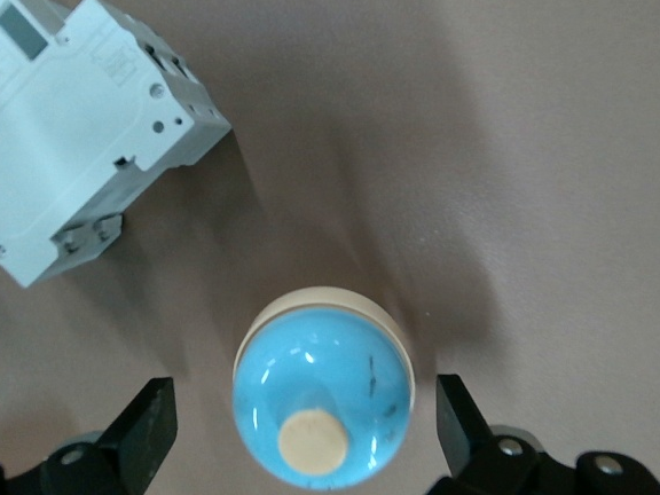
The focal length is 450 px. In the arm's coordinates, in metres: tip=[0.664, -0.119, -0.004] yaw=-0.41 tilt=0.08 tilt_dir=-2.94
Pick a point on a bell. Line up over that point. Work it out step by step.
Bell: at (323, 397)
Going straight down, the gripper lands at: (305, 383)
Gap right in the image ≈ 0.010 m
Gap up in the image ≈ 0.016 m, ignoring height (the point only appears below the landing spot because of the viewpoint)
Image right, in the arm's axes = (cos(yaw), sin(yaw)) = (cos(-0.41), sin(-0.41)) = (0.917, -0.399)
Image up, in the arm's axes = (-sin(yaw), cos(yaw)) = (0.399, 0.917)
Move = gap right * image right + gap up * image up = 0.010 * (0.917, -0.399) + 0.016 * (0.399, 0.917) = (0.016, 0.011) m
Goal = tip + move = (0.664, -0.119) + (0.016, 0.011) = (0.680, -0.108) m
Length of the move = sqrt(0.016^2 + 0.011^2) = 0.019 m
Lined up already (within 0.02 m)? 0.019 < 0.02, so yes
